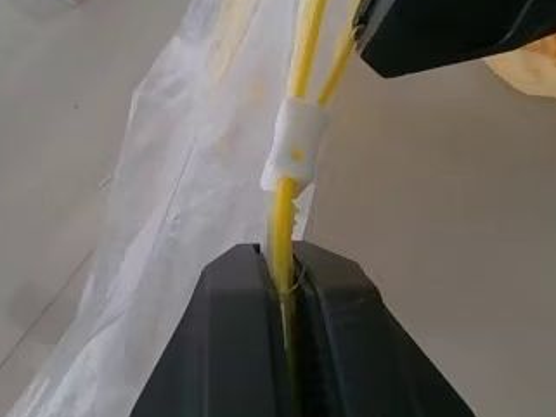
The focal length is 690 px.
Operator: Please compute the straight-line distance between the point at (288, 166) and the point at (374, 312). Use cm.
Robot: 2.4
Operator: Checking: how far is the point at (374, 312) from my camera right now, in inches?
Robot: 2.9
